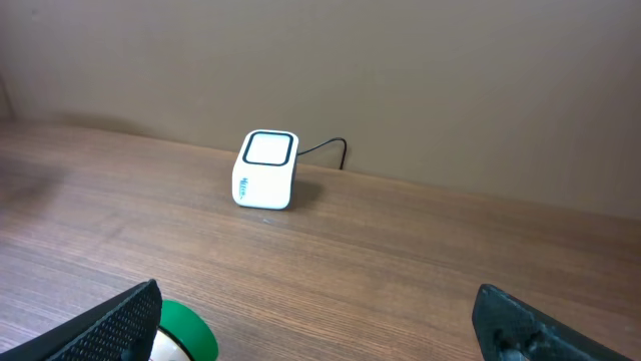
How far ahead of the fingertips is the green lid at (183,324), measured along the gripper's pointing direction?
9.3 cm from the fingertips.
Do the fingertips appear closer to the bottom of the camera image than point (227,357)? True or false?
False.
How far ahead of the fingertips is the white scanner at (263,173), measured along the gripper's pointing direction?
36.8 cm from the fingertips.
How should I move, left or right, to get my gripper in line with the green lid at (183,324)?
Pretty sure it's left.
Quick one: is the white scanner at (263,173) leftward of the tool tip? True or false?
true
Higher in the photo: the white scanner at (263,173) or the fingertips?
The white scanner at (263,173) is higher in the photo.
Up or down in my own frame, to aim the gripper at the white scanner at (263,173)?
Move down.
